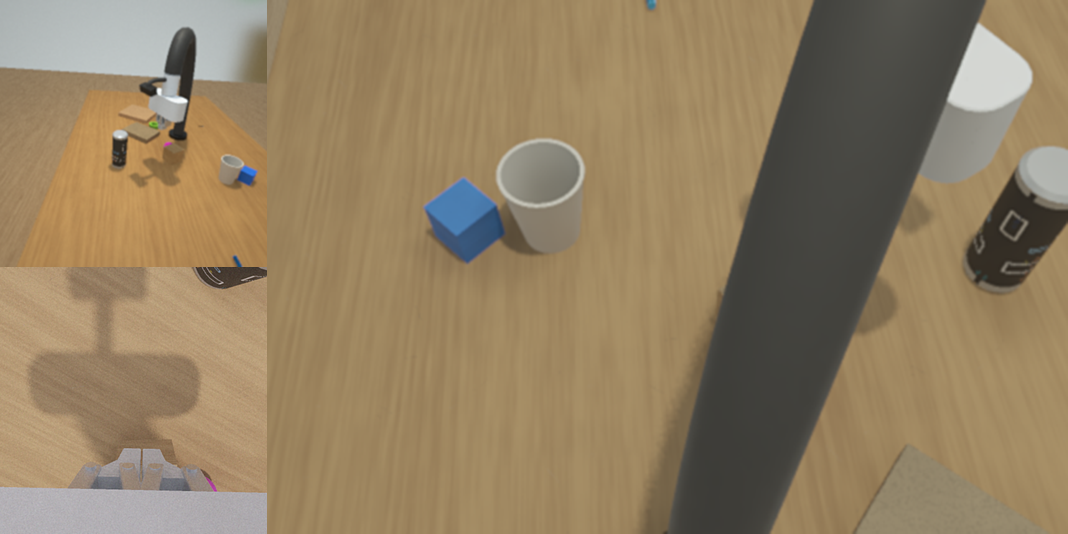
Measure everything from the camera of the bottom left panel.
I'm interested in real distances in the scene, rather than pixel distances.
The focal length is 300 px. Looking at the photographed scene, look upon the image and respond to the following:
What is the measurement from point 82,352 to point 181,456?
14.9 cm

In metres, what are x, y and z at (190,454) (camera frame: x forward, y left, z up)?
(0.316, -0.061, -0.058)

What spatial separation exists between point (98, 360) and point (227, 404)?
0.14 m

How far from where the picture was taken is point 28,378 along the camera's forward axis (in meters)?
0.30

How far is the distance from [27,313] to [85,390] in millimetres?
89

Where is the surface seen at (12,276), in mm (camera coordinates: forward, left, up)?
(272, 109, 112)

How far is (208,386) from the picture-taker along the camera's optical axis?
294 mm

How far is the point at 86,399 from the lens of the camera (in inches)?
11.90

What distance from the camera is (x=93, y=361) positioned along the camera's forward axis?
0.29 metres

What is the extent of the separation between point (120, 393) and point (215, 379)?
9.6 centimetres

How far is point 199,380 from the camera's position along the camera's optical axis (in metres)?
0.29

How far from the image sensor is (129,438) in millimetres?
313

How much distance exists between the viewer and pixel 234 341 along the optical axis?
11.07 inches

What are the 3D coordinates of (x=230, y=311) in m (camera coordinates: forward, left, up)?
(0.274, -0.090, 0.083)

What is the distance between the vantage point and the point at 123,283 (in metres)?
0.27

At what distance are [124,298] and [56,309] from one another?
64 mm

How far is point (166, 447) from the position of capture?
0.29 m
